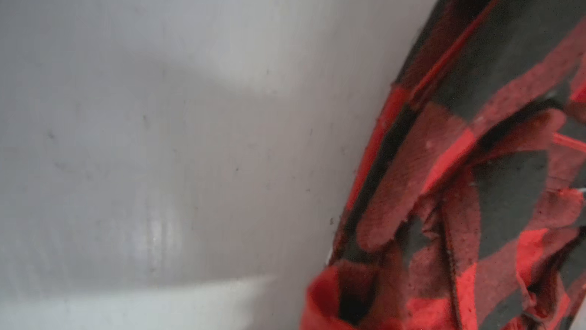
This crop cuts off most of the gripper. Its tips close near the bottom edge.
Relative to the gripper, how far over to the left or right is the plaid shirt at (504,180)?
About 0.053 m to the right, I think.
